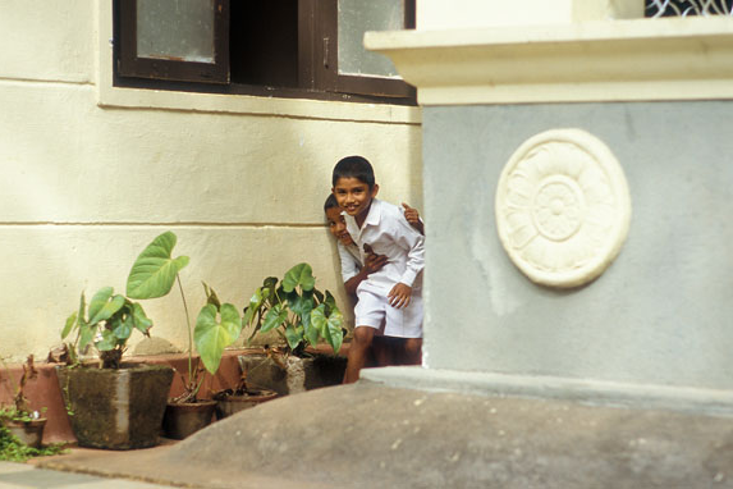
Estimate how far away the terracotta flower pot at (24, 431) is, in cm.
1197.3
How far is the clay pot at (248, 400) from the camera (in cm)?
1327.3
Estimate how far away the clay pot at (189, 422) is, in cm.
1306.2
